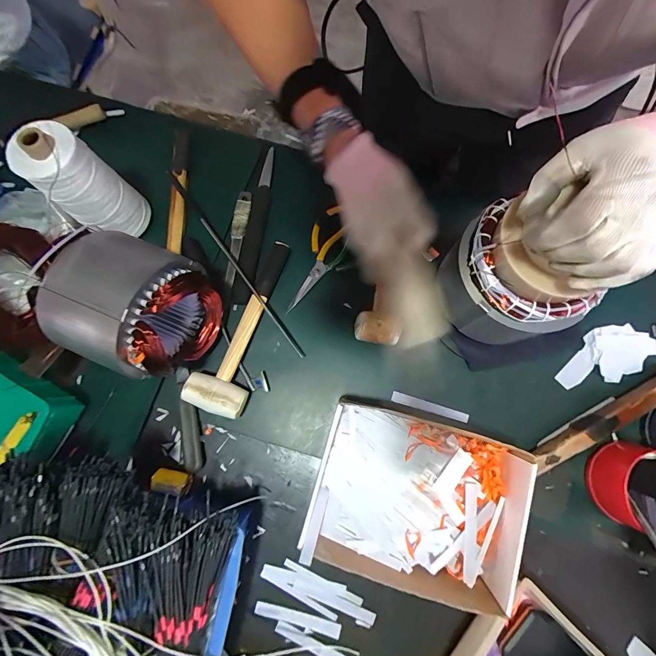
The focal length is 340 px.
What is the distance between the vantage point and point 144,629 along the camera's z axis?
1.194 feet

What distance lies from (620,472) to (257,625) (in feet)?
1.697

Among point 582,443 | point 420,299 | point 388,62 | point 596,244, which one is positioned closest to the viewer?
point 596,244

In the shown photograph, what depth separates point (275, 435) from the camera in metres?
0.484

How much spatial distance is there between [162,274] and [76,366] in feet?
0.815

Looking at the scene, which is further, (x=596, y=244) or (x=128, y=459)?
(x=128, y=459)

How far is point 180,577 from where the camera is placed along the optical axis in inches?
14.24

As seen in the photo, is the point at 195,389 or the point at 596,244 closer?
the point at 596,244

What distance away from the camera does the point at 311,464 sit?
477 millimetres

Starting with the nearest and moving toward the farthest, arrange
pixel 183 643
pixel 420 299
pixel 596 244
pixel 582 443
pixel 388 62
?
pixel 596 244, pixel 420 299, pixel 183 643, pixel 582 443, pixel 388 62

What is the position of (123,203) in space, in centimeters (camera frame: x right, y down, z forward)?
(-28.9, -17.8, 48.3)

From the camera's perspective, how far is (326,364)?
1.635 ft

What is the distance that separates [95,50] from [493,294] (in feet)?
5.277

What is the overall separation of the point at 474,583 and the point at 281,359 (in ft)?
1.201

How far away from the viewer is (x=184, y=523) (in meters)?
0.376

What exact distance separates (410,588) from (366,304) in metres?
0.354

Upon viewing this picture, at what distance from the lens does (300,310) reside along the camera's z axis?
50.7cm

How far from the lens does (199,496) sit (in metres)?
0.465

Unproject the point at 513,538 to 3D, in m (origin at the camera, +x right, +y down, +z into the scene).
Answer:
(0.216, 0.243, 0.391)

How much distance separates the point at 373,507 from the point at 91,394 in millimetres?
425

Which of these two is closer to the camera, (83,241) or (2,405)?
(83,241)

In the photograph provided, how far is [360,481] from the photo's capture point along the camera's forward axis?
43.2 centimetres

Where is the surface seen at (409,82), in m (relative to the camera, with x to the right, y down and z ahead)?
(0.131, -0.389, 0.513)
